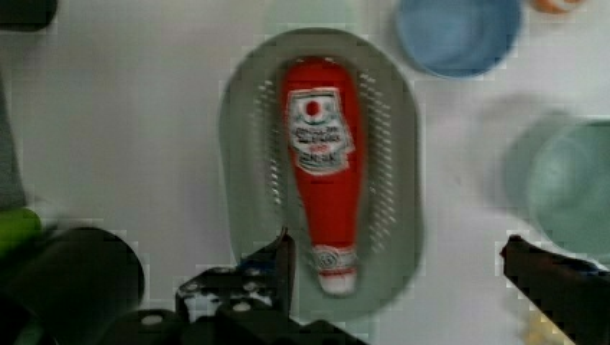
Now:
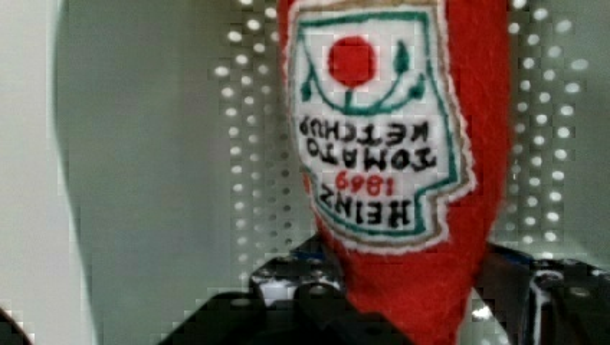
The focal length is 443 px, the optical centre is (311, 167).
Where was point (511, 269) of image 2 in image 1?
on the gripper
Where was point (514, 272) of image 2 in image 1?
on the gripper
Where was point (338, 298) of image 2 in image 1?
on the gripper
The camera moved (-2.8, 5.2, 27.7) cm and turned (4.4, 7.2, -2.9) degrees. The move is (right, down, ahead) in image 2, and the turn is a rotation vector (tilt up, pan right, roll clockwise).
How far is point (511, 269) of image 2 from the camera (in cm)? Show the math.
In image 1: it moves with the camera, so can't triangulate
Depth ≈ 13.3 cm
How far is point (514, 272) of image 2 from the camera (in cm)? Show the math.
In image 1: it moves with the camera, so can't triangulate
Depth ≈ 13.1 cm
